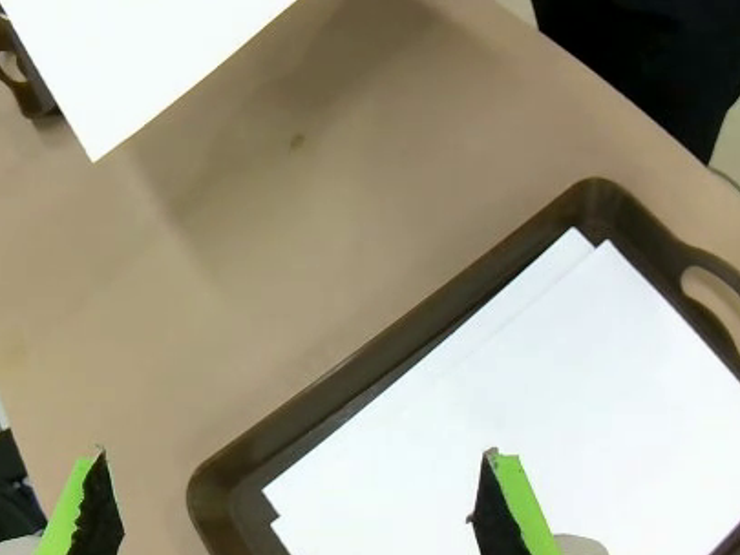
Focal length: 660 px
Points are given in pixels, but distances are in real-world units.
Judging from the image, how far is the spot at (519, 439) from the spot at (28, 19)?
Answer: About 452 millimeters, straight-line.
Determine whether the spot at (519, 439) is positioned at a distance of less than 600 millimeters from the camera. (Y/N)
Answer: Y
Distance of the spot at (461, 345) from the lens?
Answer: The spot at (461, 345) sits about 465 millimeters away.
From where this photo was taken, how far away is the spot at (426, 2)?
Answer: The camera is 614 millimeters from the spot at (426, 2).
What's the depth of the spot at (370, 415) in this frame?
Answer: The depth is 457 millimeters.
